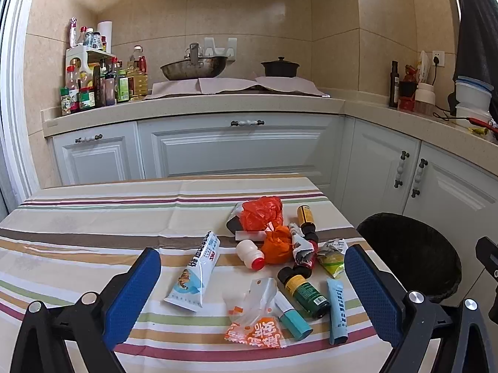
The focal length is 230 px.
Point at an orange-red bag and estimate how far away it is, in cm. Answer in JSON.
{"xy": [258, 212], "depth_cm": 30.1}
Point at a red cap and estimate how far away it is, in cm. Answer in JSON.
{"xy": [258, 264], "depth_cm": 25.9}
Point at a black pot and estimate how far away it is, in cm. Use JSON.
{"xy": [274, 68], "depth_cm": 98.3}
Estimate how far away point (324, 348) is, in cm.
16.3
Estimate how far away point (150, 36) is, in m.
1.00
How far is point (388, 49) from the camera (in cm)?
82.9
